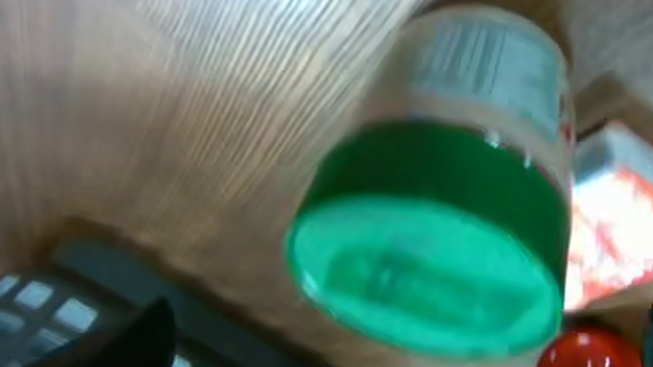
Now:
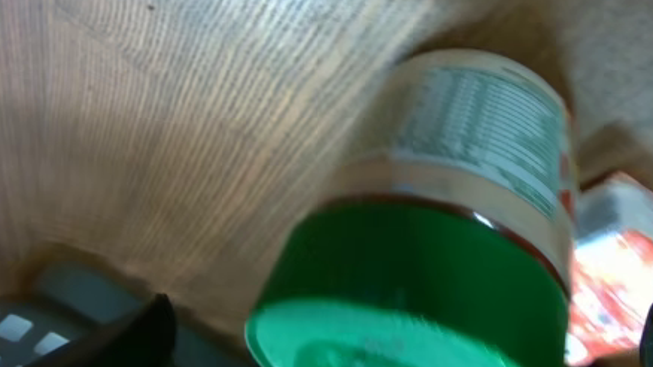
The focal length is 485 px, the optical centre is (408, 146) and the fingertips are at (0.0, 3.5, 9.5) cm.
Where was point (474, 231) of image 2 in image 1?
[488, 145]
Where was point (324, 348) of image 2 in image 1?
[355, 255]
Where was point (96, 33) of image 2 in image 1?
[124, 1]
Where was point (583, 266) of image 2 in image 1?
[580, 206]
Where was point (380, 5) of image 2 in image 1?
out of view
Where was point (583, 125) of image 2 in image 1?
[580, 76]
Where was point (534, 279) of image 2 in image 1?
[540, 189]
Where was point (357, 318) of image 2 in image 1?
[387, 214]
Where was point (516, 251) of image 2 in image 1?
[524, 163]
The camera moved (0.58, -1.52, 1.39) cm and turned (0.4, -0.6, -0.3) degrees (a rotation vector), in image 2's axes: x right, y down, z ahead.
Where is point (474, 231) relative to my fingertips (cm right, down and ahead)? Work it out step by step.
In image 1: (488, 145)
Lens distortion: small
Without the rotation = (488, 145) rotated by (-0.4, 0.6, 0.3) degrees = (493, 149)
Parallax in y = 149 − 231 = -82 px
Pixels from centre = 149 − 146 = 3 px
Depth = (focal length × move down − pixels from centre × move ahead) ÷ parallax = (485 × (-1.52) − 3 × 1.39) ÷ (-82) = (-737.2 − 4.17) ÷ (-82) = -741.37 ÷ (-82) = 9.0 cm
Right of the camera = (x − centre x) × depth ÷ focal length = (474 − 408) × 9.0 ÷ 485 = 1.2 cm
Down from the camera = (y − centre y) × depth ÷ focal length = (231 − 146) × 9.0 ÷ 485 = 1.6 cm
From the fingertips = (right, down, depth) − fingertips = (1.2, 1.6, 9.0) − (0.0, 3.5, 9.5) = (1.2, -1.9, -0.5) cm
Would the fingertips close on that exact spot? no
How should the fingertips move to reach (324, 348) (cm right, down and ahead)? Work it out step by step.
In image 1: (355, 255)
Lens distortion: small
Without the rotation = (355, 255) rotated by (-0.4, 0.6, 0.3) degrees = (359, 258)
Parallax in y = 258 − 348 = -90 px
Pixels from centre = 258 − 146 = 112 px
Depth = (focal length × move down − pixels from centre × move ahead) ÷ parallax = (485 × (-1.52) − 112 × 1.39) ÷ (-90) = (-737.2 − 155.68) ÷ (-90) = -892.88 ÷ (-90) = 9.9 cm
Right of the camera = (x − centre x) × depth ÷ focal length = (324 − 408) × 9.9 ÷ 485 = -1.7 cm
Down from the camera = (y − centre y) × depth ÷ focal length = (348 − 146) × 9.9 ÷ 485 = 4.1 cm
From the fingertips = (right, down, depth) − fingertips = (-1.7, 4.1, 9.9) − (0.0, 3.5, 9.5) = (-1.7, 0.6, 0.4) cm
Would the fingertips close on that exact spot? yes
